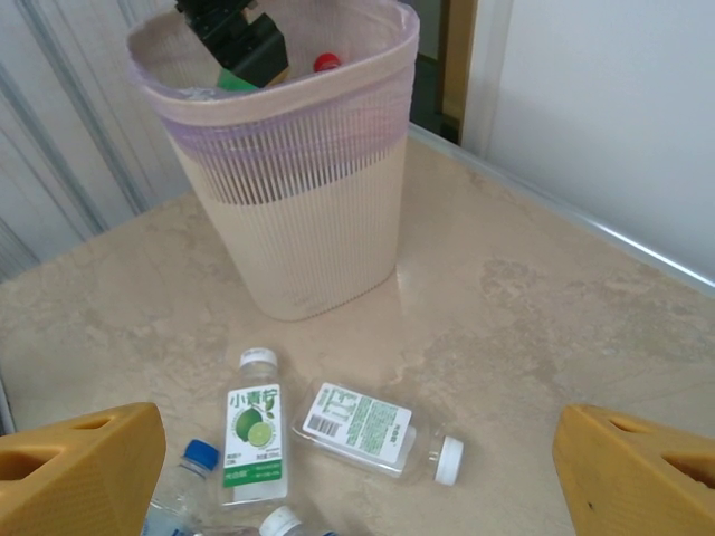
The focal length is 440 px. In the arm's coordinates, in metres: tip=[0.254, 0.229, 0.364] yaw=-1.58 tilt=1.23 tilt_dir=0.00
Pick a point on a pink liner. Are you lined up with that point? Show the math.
Pink liner: pixel (279, 132)
Spot straight below the gripper: below the picture
Gap right in the picture ≈ -0.065 m
Gap up in the picture ≈ 0.268 m
Picture right, in the arm's axes = (cos(yaw), sin(yaw)) = (cos(-1.58), sin(-1.58)) = (-0.009, -1.000)
Picture up, in the arm's axes = (-sin(yaw), cos(yaw)) = (1.000, -0.009)
Move = gap right · picture right + gap up · picture up = -0.065 · (-0.009, -1.000) + 0.268 · (1.000, -0.009) = (0.269, 0.063) m
Target = tip + move = (0.254, 0.229) + (0.269, 0.063) = (0.523, 0.292) m
Length of the move = √(0.269² + 0.063²) = 0.276 m
Lined up (within 0.02 m)? 0.276 ≥ 0.02, so no
